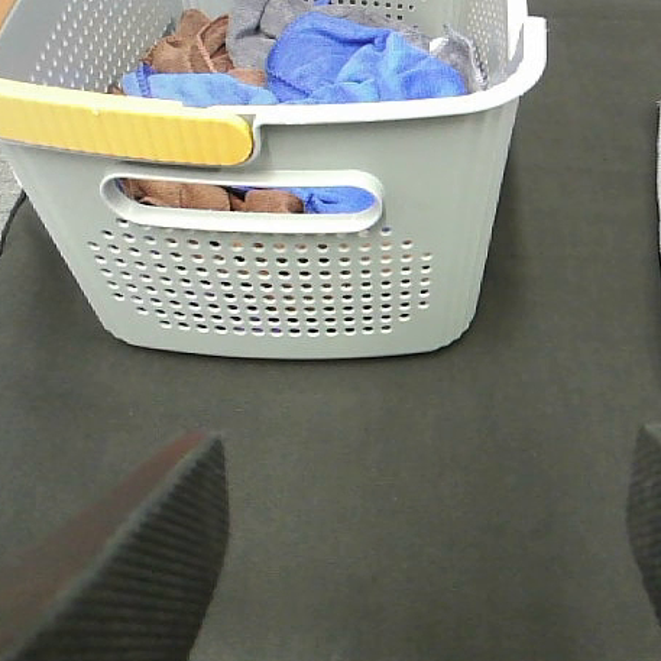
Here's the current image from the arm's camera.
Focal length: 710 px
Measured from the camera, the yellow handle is 273 mm away.
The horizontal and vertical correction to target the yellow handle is 116 mm to the left and 36 mm up.
